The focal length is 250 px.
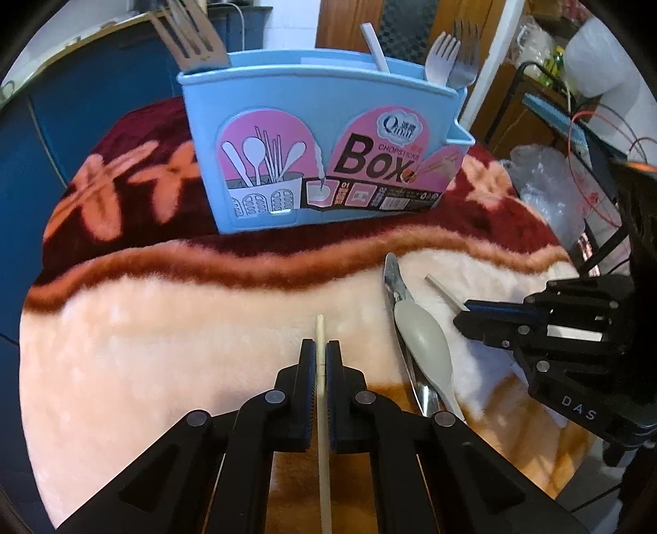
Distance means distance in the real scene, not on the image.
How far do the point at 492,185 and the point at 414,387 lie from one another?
28.1cm

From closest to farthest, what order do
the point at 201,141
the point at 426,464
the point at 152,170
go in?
the point at 426,464
the point at 201,141
the point at 152,170

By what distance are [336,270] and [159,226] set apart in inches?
5.42

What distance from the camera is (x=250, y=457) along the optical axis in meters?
0.052

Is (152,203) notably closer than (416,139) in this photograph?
No

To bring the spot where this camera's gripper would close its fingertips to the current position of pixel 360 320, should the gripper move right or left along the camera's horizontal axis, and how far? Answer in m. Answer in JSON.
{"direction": "right", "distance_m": 0.021}

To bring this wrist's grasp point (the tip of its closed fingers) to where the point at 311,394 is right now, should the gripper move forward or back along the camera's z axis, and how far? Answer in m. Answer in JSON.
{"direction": "back", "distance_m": 0.047}

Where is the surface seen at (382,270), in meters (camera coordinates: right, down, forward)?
(0.037, -0.007, 0.156)

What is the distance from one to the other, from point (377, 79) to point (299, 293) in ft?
0.391

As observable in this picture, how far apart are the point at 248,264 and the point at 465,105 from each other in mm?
1521

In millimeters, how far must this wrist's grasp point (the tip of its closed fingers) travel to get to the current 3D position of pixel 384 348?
33

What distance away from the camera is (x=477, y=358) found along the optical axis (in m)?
0.134

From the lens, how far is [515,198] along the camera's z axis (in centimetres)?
23.9

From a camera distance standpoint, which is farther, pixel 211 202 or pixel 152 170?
pixel 152 170

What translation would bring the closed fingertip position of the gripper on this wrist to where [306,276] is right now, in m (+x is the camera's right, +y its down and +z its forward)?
(-0.010, -0.038, 0.017)

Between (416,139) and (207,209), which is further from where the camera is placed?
(207,209)

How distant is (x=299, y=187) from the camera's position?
139mm

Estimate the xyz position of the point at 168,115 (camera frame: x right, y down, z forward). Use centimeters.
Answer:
(-21.0, -22.6, 24.2)

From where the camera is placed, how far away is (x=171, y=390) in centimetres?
10.5

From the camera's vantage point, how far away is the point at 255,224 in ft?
0.525

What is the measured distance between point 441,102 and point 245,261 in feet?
0.486

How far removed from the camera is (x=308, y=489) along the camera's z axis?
0.302ft

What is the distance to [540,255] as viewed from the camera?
0.192 m

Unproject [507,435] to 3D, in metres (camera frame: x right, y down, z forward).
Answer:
(0.118, 0.099, 0.108)

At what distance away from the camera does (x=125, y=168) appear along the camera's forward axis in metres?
0.183

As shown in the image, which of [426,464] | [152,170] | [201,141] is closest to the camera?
[426,464]

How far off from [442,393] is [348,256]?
0.099 m
